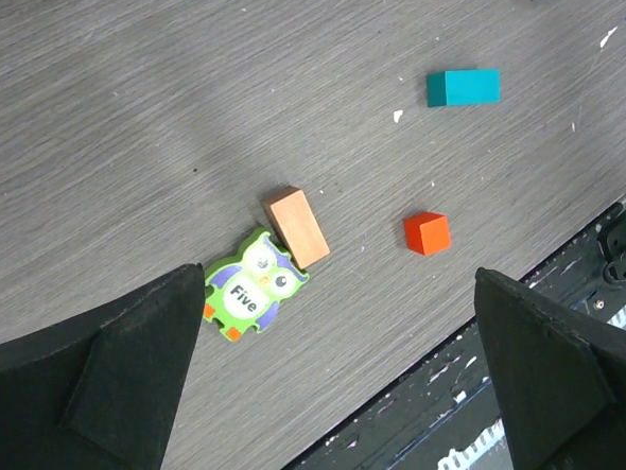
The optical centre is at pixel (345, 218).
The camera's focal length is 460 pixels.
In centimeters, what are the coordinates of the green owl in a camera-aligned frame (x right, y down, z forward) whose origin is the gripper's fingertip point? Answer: (-5.7, 2.2, 15.8)
